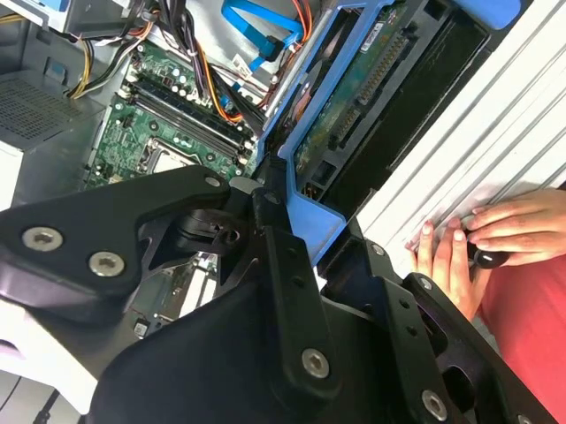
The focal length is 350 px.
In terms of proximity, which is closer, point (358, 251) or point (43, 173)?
point (358, 251)

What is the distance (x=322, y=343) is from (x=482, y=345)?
5.8 cm

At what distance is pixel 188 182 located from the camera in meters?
0.105

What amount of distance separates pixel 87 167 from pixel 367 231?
15.38 inches

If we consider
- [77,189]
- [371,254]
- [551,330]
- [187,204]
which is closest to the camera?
[187,204]

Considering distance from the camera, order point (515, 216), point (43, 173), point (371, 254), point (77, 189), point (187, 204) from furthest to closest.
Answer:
point (77, 189), point (515, 216), point (43, 173), point (371, 254), point (187, 204)

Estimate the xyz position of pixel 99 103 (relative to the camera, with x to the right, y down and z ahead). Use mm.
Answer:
(-217, -126, 413)

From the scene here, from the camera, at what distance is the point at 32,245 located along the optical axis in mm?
64

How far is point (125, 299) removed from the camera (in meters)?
0.067

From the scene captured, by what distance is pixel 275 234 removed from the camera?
0.096m

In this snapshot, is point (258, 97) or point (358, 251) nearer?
point (358, 251)

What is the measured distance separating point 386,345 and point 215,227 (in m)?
0.061

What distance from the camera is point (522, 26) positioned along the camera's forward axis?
0.374 m

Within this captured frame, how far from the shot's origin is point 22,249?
62mm

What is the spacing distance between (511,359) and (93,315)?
0.760 meters

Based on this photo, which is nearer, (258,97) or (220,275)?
(220,275)

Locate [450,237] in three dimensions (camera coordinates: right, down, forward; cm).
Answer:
(23.1, 3.8, 47.6)

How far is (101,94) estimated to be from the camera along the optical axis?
409mm

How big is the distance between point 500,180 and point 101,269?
1.683 feet

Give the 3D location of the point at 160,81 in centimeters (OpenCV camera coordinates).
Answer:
(-13.5, -14.3, 38.9)

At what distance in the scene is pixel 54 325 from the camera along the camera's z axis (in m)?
0.064

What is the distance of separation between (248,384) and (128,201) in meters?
0.051

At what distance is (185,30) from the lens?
0.311 meters
